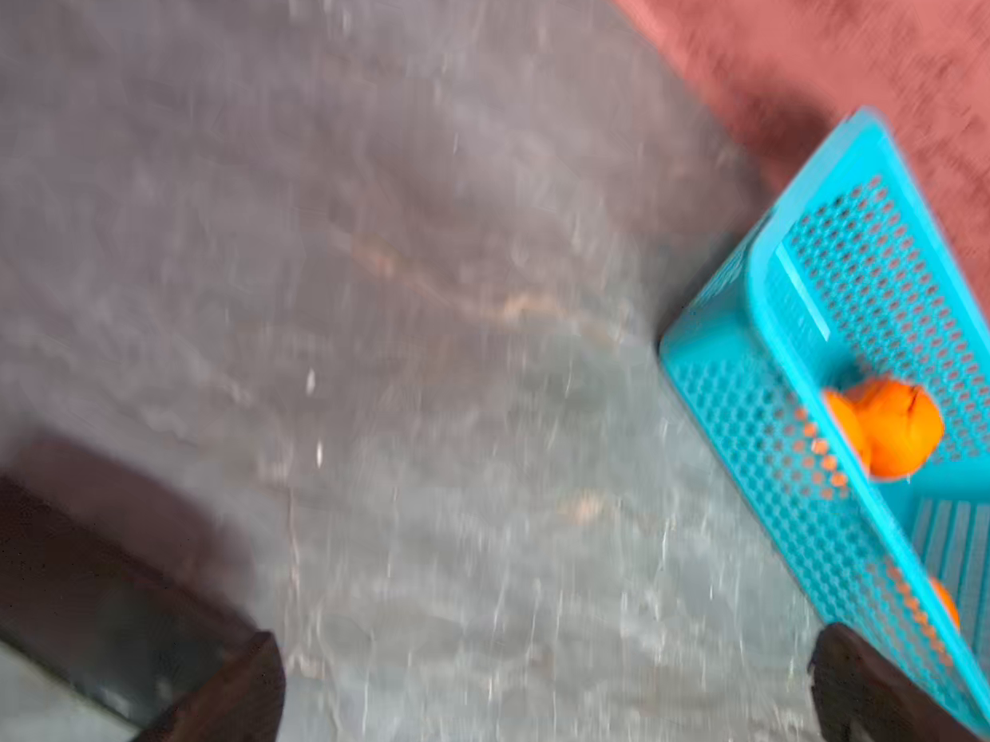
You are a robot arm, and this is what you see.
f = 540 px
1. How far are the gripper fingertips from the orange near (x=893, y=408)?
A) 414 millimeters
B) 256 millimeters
A
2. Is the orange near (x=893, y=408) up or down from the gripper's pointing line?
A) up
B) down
B
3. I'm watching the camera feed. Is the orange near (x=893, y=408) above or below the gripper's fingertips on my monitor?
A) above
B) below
A
